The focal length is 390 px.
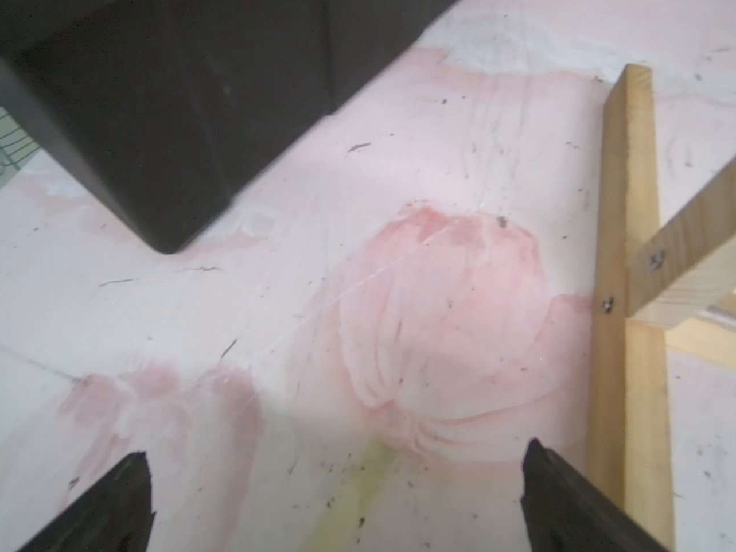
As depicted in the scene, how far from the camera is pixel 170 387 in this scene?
0.469ft

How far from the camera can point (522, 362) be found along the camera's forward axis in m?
0.149

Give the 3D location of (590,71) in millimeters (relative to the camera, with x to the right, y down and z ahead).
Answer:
(133, -116, 239)

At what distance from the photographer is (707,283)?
11.1cm

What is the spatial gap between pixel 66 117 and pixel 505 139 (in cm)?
19.2

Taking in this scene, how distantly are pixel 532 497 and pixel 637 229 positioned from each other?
103 mm

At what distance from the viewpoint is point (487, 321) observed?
157mm

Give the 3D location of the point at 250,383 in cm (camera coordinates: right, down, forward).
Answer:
(-4.5, 3.7, 14.5)

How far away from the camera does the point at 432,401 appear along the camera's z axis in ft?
0.465

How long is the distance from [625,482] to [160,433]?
145 mm

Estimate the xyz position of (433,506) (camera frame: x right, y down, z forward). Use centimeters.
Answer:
(2.0, 6.7, 12.6)

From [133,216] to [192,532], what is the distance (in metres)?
0.104

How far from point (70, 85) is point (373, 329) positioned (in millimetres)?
122

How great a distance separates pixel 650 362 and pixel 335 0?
174mm

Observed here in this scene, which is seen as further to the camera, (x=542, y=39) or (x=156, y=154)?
(x=542, y=39)

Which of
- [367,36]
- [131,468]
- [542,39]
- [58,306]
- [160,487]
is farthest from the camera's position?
[542,39]

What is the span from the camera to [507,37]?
258 millimetres

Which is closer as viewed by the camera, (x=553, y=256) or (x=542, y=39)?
(x=553, y=256)

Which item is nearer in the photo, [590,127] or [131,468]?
[131,468]

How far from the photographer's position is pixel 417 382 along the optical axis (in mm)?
145

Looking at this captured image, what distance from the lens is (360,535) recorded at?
12.2cm

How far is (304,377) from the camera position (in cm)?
14.6

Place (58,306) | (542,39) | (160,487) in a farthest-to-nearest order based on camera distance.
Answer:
(542,39) → (58,306) → (160,487)
